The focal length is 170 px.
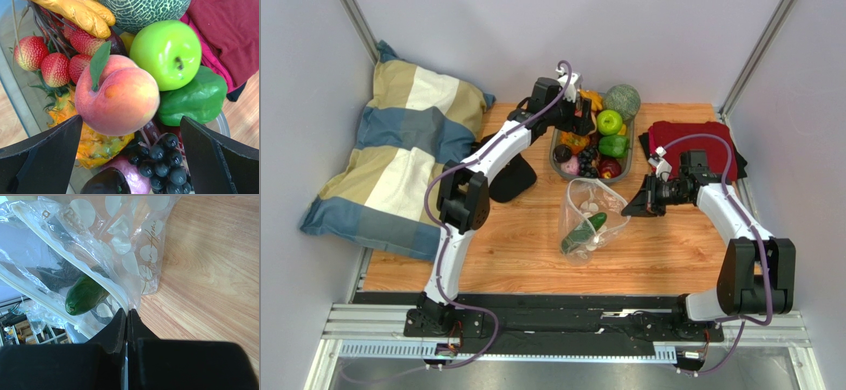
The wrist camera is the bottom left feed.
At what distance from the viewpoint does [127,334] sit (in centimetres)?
9.6

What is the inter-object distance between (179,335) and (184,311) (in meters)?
0.051

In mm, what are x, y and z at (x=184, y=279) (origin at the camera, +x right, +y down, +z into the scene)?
(81, -20, 255)

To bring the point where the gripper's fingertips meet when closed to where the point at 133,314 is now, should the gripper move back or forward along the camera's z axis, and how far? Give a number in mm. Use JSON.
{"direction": "back", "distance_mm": 22}

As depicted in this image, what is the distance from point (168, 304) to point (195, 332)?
0.202 feet

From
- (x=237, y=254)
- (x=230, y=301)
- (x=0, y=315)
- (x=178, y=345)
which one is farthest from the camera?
(x=0, y=315)

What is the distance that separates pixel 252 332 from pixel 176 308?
0.108 meters

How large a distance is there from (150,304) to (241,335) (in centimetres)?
16.2

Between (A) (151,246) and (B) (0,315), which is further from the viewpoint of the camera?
(B) (0,315)

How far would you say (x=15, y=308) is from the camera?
0.880 metres

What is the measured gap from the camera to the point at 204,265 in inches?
8.84

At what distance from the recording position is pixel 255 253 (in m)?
0.176

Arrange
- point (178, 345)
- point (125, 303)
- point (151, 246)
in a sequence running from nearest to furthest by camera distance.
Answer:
1. point (178, 345)
2. point (125, 303)
3. point (151, 246)

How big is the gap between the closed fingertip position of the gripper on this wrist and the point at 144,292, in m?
0.167

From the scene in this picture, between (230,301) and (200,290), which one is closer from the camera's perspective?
(230,301)

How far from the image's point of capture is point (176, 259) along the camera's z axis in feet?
0.836

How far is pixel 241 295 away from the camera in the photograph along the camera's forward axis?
0.654 feet

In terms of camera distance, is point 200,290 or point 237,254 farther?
point 200,290

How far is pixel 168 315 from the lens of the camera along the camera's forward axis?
307mm

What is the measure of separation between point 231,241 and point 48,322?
41.81 inches

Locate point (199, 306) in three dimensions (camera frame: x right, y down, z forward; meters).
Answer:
(0.099, 0.019, 0.249)

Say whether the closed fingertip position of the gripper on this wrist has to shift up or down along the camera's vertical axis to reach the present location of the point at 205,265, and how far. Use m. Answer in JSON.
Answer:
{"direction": "up", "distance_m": 0.052}

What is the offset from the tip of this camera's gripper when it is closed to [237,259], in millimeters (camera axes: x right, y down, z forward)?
(122, -54, 41)

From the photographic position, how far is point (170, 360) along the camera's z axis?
0.032m

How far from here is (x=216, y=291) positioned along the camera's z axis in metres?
0.221

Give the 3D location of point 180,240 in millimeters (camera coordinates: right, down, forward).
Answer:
(71, -72, 240)

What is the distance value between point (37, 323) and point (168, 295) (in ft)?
3.446
